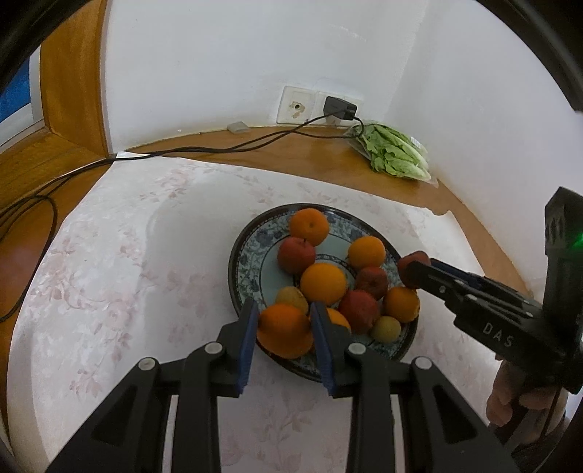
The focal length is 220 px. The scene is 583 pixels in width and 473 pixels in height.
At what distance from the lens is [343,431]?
0.12m

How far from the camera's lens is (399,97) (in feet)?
1.69

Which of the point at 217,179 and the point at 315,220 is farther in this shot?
the point at 217,179

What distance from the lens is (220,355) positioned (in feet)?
0.24

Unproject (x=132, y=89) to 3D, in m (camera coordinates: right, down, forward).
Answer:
(-0.219, -0.233, 0.210)

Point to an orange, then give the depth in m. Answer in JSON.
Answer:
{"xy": [284, 329], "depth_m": 0.113}

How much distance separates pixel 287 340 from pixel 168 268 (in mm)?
115

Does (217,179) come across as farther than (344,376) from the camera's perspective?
Yes

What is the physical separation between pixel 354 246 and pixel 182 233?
15.9 cm

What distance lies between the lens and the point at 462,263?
0.27m

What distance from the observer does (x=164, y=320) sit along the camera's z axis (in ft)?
0.46

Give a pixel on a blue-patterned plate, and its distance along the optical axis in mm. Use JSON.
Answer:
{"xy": [244, 262], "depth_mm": 175}

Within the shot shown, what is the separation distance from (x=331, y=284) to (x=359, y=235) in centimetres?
10.0

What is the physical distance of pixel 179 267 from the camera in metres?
0.17

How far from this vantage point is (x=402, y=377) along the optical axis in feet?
0.20

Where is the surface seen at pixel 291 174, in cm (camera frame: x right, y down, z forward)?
(1.4, -10.7, 31.2)

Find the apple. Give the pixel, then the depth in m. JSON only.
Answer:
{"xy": [409, 265], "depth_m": 0.156}

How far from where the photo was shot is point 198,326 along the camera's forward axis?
144 millimetres

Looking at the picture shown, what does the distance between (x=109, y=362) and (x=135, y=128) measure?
1.090ft

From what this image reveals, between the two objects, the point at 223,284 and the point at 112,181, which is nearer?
the point at 223,284
